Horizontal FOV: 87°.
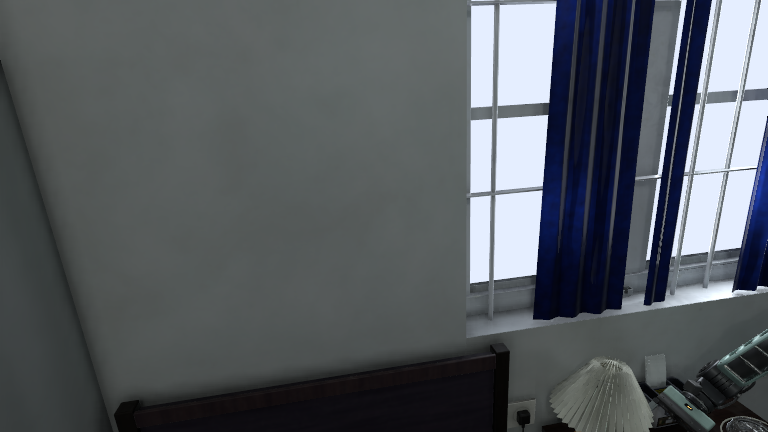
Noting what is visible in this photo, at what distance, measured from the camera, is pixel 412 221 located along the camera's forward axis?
3.069ft

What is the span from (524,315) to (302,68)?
85.5cm

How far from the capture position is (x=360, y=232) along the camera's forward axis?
0.921 m

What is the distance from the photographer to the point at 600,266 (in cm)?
106.9

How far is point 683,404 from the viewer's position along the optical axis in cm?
100.5

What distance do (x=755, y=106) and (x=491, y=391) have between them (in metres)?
1.089

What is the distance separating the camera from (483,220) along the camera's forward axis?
1.107 m

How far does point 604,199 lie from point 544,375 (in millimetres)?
504

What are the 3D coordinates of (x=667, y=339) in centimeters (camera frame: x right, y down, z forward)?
(80.9, 35.2, 116.7)

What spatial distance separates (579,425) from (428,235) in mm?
570

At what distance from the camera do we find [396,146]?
882 millimetres

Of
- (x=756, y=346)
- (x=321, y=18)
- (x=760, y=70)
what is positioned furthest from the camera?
(x=760, y=70)

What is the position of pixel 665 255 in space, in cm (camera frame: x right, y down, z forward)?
(76.4, 10.7, 111.1)

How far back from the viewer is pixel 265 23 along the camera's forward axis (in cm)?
77.5

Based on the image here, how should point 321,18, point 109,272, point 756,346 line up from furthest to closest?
point 756,346 > point 109,272 > point 321,18

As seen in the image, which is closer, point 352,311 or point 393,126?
point 393,126

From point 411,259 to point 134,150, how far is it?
61.9cm

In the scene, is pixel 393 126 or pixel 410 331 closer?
pixel 393 126

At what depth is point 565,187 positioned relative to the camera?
1.004 metres

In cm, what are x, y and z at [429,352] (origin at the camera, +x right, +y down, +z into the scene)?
(11.6, 34.7, 104.1)

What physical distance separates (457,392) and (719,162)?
1002 millimetres

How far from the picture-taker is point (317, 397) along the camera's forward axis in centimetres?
95.7

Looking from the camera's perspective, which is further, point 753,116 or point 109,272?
point 753,116
